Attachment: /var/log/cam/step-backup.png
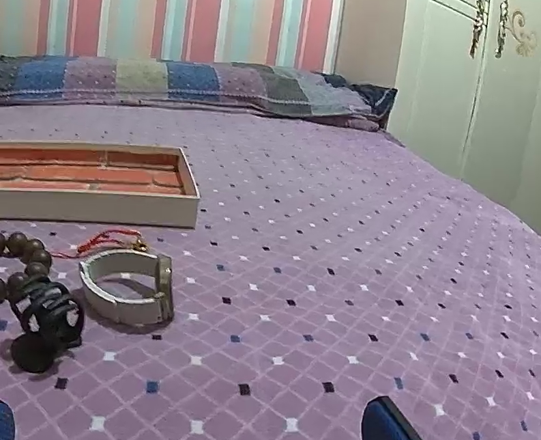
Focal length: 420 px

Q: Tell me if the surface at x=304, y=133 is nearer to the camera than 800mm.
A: no
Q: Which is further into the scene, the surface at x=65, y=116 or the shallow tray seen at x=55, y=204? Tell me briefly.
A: The surface at x=65, y=116.
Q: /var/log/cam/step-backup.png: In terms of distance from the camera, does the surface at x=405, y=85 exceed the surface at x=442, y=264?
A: yes
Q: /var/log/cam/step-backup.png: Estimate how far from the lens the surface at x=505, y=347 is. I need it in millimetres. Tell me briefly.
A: I'd say 327mm.
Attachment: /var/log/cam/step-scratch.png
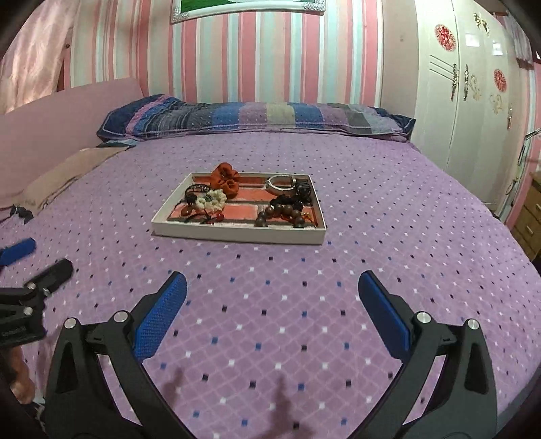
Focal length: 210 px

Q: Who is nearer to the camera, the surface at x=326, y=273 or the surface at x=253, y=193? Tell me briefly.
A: Closer: the surface at x=326, y=273
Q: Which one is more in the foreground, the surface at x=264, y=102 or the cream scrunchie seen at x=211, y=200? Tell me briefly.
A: It's the cream scrunchie seen at x=211, y=200.
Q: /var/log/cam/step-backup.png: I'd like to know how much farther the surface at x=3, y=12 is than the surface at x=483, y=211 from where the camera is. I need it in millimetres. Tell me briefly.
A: Just about 685mm.
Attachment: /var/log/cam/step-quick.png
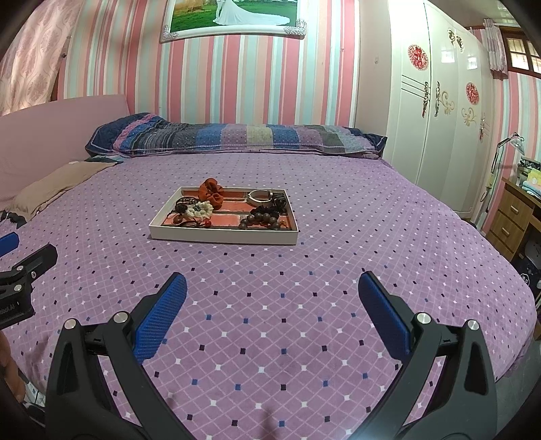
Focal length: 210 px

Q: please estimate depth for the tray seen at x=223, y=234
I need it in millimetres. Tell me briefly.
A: I'd estimate 419mm.
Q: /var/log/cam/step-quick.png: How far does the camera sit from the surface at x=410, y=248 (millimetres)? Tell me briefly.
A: 426mm.
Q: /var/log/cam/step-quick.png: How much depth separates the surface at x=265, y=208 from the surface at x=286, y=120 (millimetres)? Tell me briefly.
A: I'd say 1197mm.
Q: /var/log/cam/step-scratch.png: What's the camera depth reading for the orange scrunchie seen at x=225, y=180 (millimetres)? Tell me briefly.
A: Roughly 515mm from the viewpoint.
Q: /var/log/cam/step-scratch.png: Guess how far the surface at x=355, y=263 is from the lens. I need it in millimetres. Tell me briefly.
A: It's roughly 323mm from the lens.
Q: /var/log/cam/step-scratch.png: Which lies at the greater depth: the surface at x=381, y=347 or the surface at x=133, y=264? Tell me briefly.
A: That would be the surface at x=133, y=264.
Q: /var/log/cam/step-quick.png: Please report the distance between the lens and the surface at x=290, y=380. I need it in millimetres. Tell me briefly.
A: Roughly 191mm from the viewpoint.
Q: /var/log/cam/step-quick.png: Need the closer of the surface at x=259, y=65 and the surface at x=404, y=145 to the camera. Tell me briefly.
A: The surface at x=404, y=145 is the nearer one.
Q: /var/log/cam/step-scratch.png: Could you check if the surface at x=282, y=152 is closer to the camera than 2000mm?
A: yes
